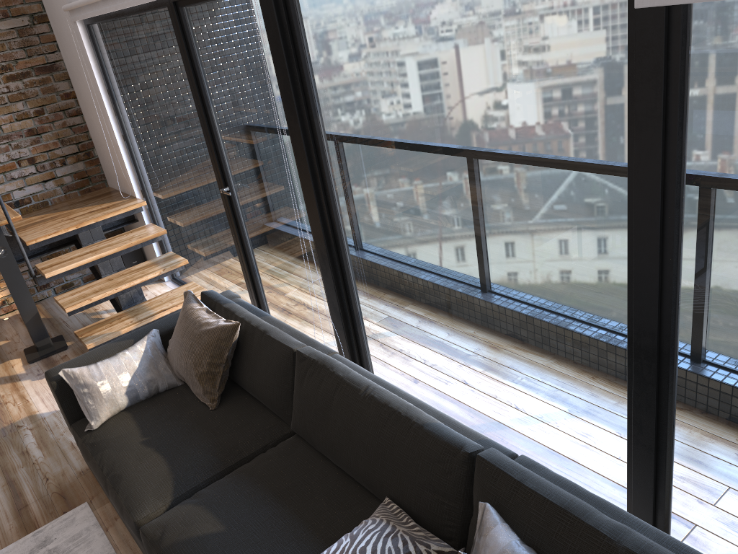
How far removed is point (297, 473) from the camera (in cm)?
236

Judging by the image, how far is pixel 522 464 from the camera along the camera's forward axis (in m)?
1.90

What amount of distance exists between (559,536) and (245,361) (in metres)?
1.67

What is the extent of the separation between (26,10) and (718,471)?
5395 millimetres

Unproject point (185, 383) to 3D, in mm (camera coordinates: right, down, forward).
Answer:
(-883, 465, 3078)

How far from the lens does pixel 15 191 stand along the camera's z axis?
5.11 meters

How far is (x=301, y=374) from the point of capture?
2484 mm

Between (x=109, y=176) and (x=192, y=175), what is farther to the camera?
(x=109, y=176)

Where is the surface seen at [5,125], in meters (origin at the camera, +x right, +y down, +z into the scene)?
(-2.82, -1.25, 4.96)

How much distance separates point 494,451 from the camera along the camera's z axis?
1.81 metres

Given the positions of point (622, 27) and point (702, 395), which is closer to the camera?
point (622, 27)

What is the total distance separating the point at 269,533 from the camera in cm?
211

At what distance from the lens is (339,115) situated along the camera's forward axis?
8.48 ft

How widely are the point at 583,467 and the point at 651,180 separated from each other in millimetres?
1132

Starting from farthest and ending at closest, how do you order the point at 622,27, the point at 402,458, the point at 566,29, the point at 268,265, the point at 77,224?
the point at 77,224 → the point at 268,265 → the point at 402,458 → the point at 566,29 → the point at 622,27

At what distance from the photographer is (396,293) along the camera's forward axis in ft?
9.11

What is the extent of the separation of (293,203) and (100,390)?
1253 mm

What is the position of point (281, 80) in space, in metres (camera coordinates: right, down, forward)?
(-0.37, -0.88, 2.72)

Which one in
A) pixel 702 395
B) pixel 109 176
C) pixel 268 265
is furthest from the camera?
pixel 109 176

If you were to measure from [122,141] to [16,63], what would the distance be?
1033mm

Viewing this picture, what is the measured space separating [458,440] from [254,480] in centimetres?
87

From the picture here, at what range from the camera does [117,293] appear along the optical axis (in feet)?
14.6

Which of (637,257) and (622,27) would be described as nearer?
(622,27)
